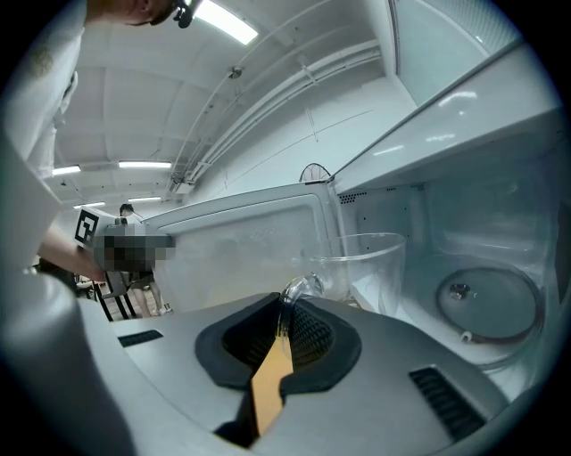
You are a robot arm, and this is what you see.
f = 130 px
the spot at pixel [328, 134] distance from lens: 1.67 m
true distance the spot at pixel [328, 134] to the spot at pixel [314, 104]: 0.63 m
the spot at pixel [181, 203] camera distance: 4.70 m
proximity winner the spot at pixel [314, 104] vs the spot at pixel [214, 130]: the spot at pixel [314, 104]
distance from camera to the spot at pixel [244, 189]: 2.89 m
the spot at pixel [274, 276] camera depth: 0.22 m
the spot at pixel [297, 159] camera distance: 2.04 m
